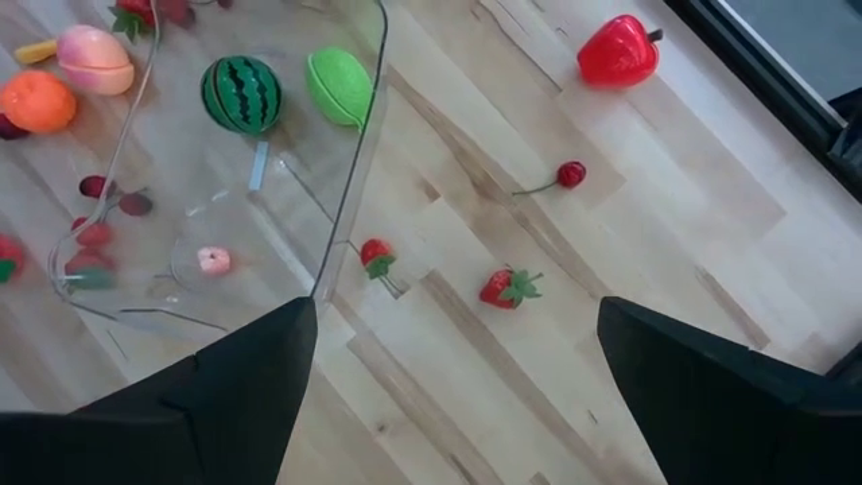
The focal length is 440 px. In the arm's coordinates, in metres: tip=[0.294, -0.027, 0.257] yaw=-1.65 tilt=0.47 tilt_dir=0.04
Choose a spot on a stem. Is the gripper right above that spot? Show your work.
Stem: at (525, 193)
Going straight down, the gripper lands at: (461, 296)
Offset right in the picture ≈ 0.056 m
Offset up in the picture ≈ 0.090 m
Picture right, in the arm's axes = (cos(yaw), sin(yaw)) = (cos(-1.65), sin(-1.65)) = (-0.079, -0.997)
Picture up, in the arm's axes = (-sin(yaw), cos(yaw)) = (0.997, -0.079)
Move = offset right × picture right + offset up × picture up = 0.056 × (-0.079, -0.997) + 0.090 × (0.997, -0.079) = (0.085, -0.063) m
New position = tip + move = (0.294, -0.027) + (0.085, -0.063) = (0.379, -0.090) m
Distance to move = √(0.085² + (-0.063)²) = 0.106 m
Lined up (within 0.02 m)? 0.106 ≥ 0.02, so no
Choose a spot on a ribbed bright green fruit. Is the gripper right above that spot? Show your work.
Ribbed bright green fruit: at (337, 76)
Going straight down, the gripper lands at: (461, 296)
Offset right in the picture ≈ -0.099 m
Offset up in the picture ≈ 0.176 m
Picture right, in the arm's axes = (cos(yaw), sin(yaw)) = (cos(-1.65), sin(-1.65)) = (-0.079, -0.997)
Picture up, in the arm's axes = (-sin(yaw), cos(yaw)) = (0.997, -0.079)
Move = offset right × picture right + offset up × picture up = -0.099 × (-0.079, -0.997) + 0.176 × (0.997, -0.079) = (0.183, 0.085) m
New position = tip + move = (0.294, -0.027) + (0.183, 0.085) = (0.477, 0.058) m
Distance to move = √(0.183² + 0.085²) = 0.202 m
Lined up (within 0.02 m)? 0.202 ≥ 0.02, so no
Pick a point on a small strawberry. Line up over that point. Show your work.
Small strawberry: at (573, 170)
Going straight down, the gripper lands at: (461, 296)
Offset right in the picture ≈ 0.093 m
Offset up in the picture ≈ 0.106 m
Picture right, in the arm's axes = (cos(yaw), sin(yaw)) = (cos(-1.65), sin(-1.65)) = (-0.079, -0.997)
Picture up, in the arm's axes = (-sin(yaw), cos(yaw)) = (0.997, -0.079)
Move = offset right × picture right + offset up × picture up = 0.093 × (-0.079, -0.997) + 0.106 × (0.997, -0.079) = (0.098, -0.101) m
New position = tip + move = (0.294, -0.027) + (0.098, -0.101) = (0.392, -0.128) m
Distance to move = √(0.098² + (-0.101)²) = 0.141 m
Lined up before moving (within 0.02 m)? 0.141 ≥ 0.02, so no
